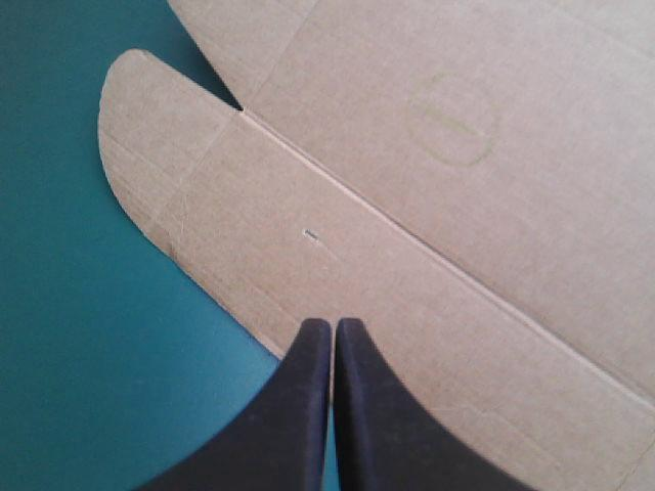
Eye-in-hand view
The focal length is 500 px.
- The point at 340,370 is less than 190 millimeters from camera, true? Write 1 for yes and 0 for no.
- 1
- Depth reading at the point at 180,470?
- 62 millimeters
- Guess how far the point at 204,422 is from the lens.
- 272 millimeters
